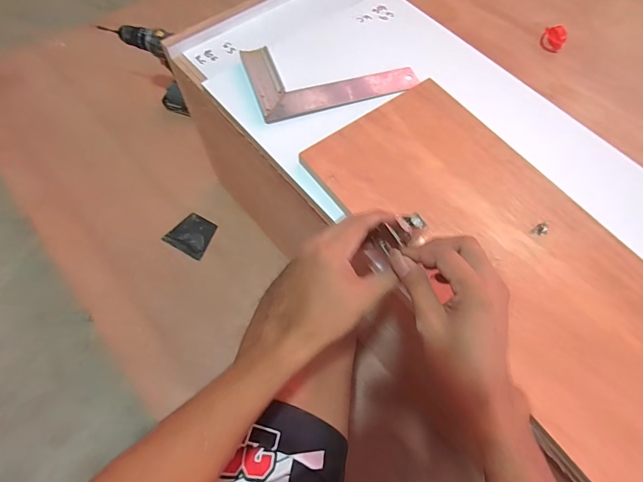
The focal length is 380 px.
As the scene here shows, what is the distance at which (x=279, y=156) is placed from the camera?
51.3 centimetres

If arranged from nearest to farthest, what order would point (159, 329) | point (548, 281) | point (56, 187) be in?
1. point (548, 281)
2. point (159, 329)
3. point (56, 187)

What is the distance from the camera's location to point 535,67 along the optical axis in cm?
61.5

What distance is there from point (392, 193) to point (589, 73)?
0.44m

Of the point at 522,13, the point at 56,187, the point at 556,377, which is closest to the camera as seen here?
the point at 556,377

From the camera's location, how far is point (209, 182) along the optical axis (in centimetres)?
91.8

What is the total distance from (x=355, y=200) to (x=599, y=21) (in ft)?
1.98

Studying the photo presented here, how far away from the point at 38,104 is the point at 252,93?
0.83 metres

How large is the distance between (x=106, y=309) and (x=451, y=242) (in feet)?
2.61

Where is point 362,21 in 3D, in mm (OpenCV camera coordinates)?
(71, -378, 634)

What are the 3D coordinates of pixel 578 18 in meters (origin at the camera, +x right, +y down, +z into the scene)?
(0.469, -0.407, 0.655)

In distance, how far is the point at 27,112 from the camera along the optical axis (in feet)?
3.36

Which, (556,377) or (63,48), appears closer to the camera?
(556,377)

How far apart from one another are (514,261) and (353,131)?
26.1cm

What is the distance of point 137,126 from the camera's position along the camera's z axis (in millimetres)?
1010

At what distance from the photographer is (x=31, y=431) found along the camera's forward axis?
81.8cm

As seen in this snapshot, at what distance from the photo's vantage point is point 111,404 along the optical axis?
834mm

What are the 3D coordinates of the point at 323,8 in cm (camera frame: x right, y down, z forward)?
(0.4, -39.8, 63.4)

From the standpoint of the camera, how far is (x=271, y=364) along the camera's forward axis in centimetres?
33.7

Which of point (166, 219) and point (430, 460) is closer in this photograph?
point (430, 460)

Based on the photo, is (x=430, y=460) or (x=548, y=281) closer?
(x=548, y=281)

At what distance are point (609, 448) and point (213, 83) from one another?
664 millimetres

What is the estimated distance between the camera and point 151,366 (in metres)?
0.85
